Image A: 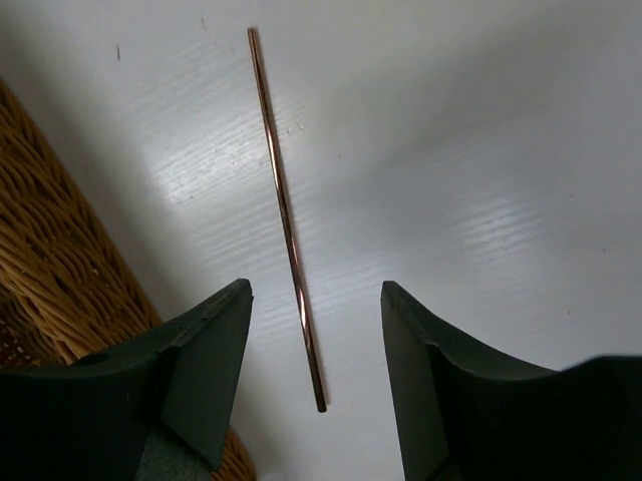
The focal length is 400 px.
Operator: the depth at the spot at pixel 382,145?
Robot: 19.6 centimetres.
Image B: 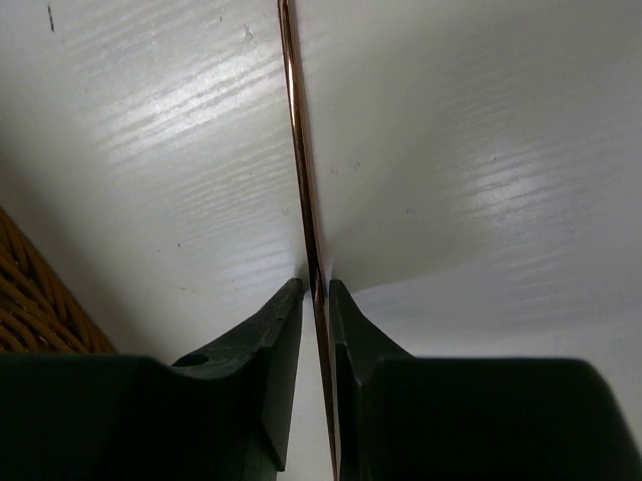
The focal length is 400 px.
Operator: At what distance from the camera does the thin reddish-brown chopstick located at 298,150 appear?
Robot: 12.0 centimetres.
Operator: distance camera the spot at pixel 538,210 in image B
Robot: 12.3 centimetres.
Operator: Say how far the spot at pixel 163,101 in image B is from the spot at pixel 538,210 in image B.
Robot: 12.1 centimetres.
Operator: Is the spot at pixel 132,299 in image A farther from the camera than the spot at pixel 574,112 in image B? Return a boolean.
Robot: True
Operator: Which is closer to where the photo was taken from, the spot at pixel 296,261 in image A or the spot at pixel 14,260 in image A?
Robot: The spot at pixel 14,260 in image A.
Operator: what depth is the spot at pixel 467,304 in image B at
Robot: 14.5 centimetres.
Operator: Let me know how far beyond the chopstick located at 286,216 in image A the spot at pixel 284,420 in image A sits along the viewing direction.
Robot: 5.8 centimetres.
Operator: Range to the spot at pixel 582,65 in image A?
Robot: 17.5 centimetres.
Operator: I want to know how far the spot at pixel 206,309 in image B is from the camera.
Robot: 16.1 centimetres.
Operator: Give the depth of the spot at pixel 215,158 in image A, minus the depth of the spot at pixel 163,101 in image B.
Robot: 8.8 centimetres.
